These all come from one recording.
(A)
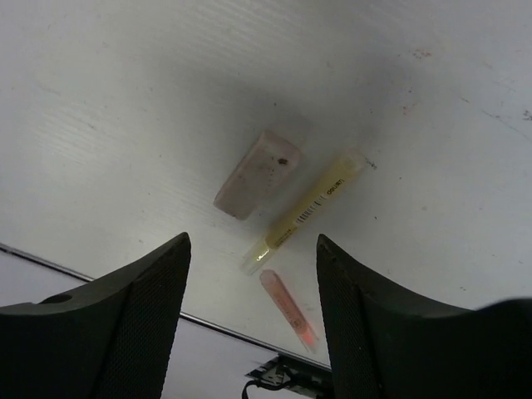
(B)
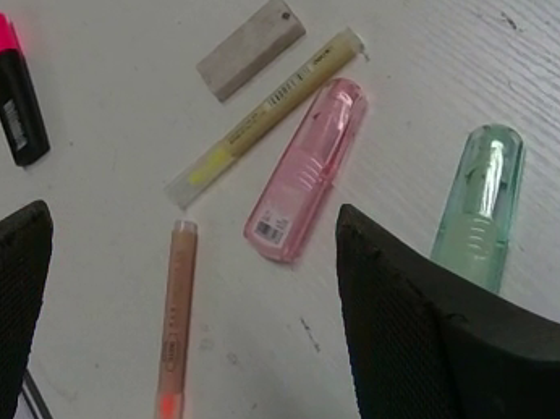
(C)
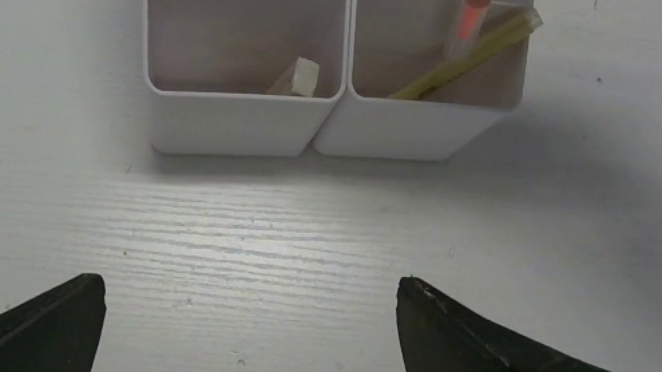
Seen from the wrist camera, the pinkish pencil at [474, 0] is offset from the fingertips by 4 in right.
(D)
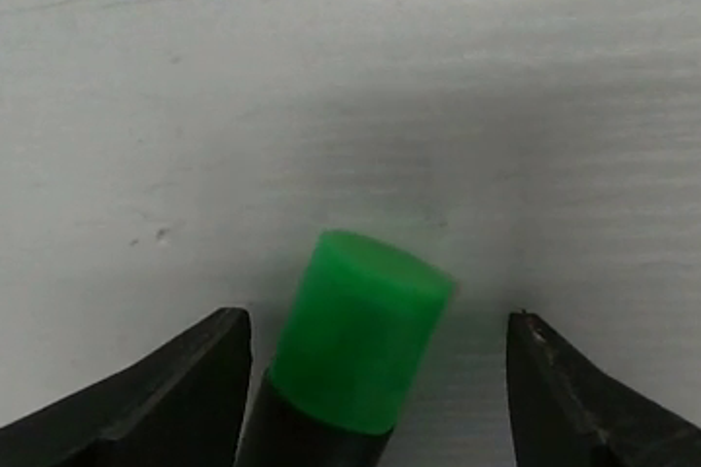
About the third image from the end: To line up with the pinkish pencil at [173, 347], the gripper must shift left.
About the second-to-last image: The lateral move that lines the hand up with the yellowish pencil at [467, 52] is 4 in right.
